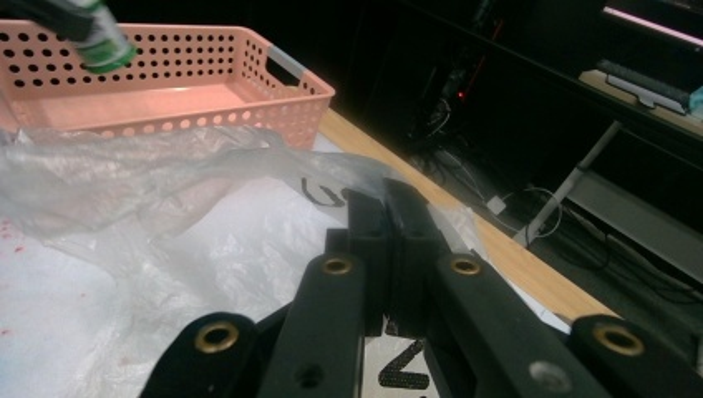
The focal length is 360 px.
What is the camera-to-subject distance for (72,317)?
0.235 meters

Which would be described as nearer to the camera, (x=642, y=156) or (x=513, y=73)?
(x=642, y=156)

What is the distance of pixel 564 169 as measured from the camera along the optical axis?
1489 mm

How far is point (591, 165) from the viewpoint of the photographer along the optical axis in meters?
1.394

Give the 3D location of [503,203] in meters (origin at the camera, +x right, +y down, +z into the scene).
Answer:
(0.720, 0.020, 1.701)

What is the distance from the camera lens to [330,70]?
57.74 inches

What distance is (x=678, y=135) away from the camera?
791 millimetres

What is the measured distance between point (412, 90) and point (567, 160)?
0.704m

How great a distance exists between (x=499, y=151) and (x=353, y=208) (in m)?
1.891

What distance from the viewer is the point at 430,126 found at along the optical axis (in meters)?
1.852

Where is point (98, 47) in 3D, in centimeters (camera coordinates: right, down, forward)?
(-16.4, -9.9, 23.3)

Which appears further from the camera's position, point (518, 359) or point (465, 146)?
point (465, 146)

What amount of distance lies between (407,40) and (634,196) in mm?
1035

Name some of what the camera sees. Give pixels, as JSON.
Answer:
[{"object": "clear plastic bag", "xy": [206, 218]}]

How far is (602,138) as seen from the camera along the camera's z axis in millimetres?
1316

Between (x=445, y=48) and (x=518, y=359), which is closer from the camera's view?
(x=518, y=359)

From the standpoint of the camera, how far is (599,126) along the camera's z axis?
1.345m

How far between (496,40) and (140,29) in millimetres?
1800
